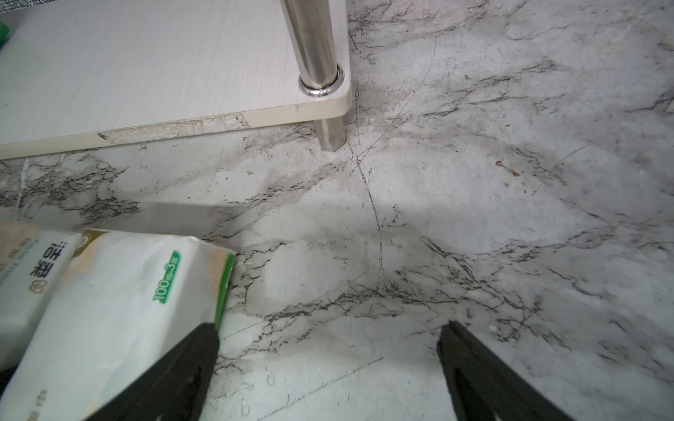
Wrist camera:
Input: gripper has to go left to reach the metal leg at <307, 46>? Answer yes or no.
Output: yes
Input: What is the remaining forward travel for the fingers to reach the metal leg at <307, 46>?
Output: Roughly 4 inches.
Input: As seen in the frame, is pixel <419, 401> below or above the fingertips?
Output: In the frame, pixel <419, 401> is below the fingertips.
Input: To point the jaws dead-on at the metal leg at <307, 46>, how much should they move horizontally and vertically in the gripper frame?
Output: Left by 1 inch, up by 4 inches.
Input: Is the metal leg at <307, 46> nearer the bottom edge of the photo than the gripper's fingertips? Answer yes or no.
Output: No.
